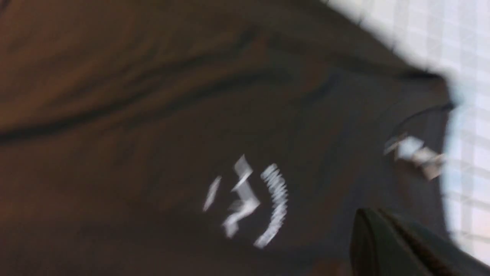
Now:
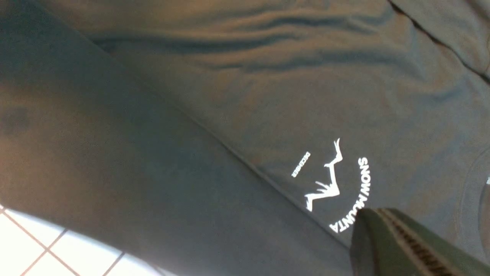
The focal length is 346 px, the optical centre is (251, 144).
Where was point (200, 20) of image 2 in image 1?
[75, 85]
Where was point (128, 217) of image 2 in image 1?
out of view
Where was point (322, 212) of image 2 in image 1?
[248, 229]
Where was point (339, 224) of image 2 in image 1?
[268, 235]
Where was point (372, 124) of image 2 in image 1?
[272, 129]
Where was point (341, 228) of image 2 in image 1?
[271, 238]
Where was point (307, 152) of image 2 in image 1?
[219, 176]
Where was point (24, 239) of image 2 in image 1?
out of view
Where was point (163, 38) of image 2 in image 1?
[41, 114]
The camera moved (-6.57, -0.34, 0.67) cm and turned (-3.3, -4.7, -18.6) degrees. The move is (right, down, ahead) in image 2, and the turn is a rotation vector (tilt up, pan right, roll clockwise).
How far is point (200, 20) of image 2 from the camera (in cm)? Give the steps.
Match in image 1: (75, 85)
Lens distortion: small
Corrected for the turn = (75, 85) rotated by (3.3, 4.7, 18.6) degrees = (137, 19)
Parallax in x = 137 - 200 = -63 px
Pixels from centre = 137 - 251 = -114 px
Depth = (focal length · move right - pixels from centre · move ahead) / parallax = (346 · (-6.57) - (-114) · 0.67) / (-63) = (-2273.22 - (-76.38)) / (-63) = -2196.84 / (-63) = 34.9 cm
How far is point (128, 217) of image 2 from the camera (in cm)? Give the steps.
Match in image 1: out of view, so can't triangulate
Depth ≈ 29.7 cm
